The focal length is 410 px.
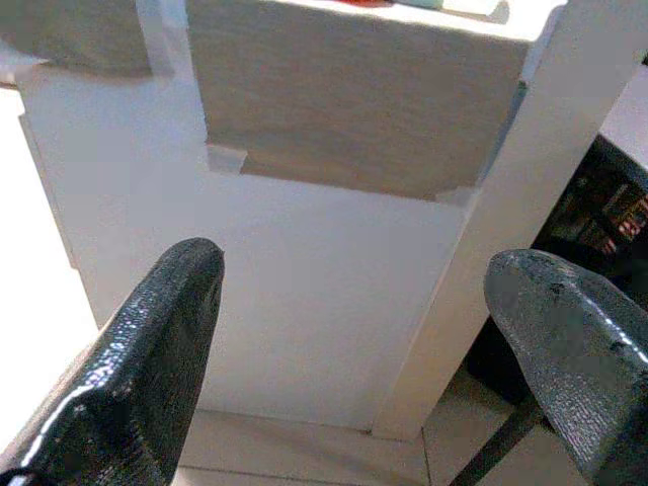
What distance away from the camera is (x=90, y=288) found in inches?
26.60

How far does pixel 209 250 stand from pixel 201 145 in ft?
1.409

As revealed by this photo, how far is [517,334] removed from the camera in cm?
9.2

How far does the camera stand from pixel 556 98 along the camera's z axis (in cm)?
44.1

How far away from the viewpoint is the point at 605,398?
6.6cm

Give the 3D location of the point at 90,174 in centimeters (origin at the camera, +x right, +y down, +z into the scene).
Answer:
(-30.4, -8.0, 53.4)

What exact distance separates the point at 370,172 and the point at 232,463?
27.11 inches

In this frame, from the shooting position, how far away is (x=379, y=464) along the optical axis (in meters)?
0.873

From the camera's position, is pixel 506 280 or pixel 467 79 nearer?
pixel 506 280

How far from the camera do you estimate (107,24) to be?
40.5 centimetres

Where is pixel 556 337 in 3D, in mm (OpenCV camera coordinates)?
(45, 20, 77)

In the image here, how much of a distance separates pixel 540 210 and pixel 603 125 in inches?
4.77

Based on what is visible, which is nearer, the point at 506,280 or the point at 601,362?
the point at 601,362

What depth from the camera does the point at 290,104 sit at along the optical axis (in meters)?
0.447

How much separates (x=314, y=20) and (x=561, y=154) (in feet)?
1.072

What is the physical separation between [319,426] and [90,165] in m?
0.713

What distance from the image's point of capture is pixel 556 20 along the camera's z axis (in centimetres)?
39.6

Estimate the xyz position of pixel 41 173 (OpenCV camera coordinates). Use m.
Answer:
(-0.375, -0.083, 0.542)

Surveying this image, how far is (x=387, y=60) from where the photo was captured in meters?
0.414

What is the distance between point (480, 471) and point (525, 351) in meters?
0.782

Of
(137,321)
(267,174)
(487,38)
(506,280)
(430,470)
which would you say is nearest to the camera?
(137,321)

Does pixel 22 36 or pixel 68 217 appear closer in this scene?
pixel 22 36

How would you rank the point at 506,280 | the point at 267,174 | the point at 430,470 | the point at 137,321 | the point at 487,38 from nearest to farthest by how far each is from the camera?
the point at 137,321
the point at 506,280
the point at 487,38
the point at 267,174
the point at 430,470
